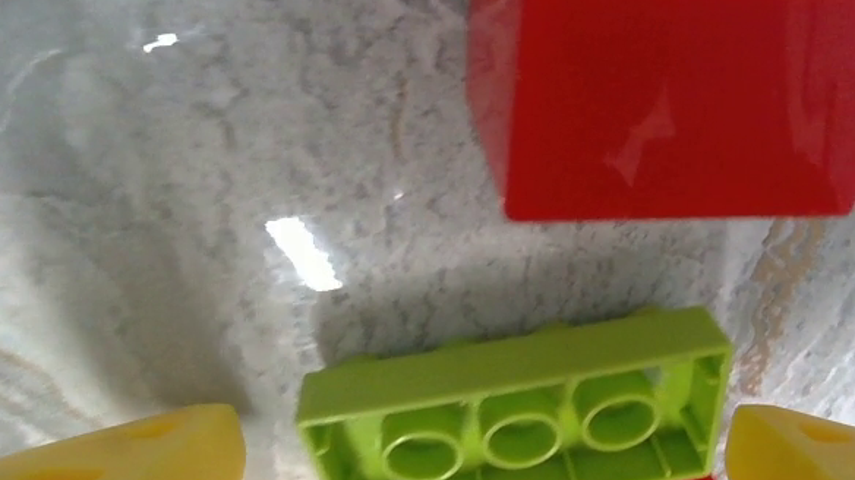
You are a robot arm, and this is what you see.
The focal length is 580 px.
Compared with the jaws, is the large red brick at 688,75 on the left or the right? right
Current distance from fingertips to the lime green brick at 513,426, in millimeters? 5 millimeters
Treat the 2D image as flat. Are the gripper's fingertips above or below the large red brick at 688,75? below
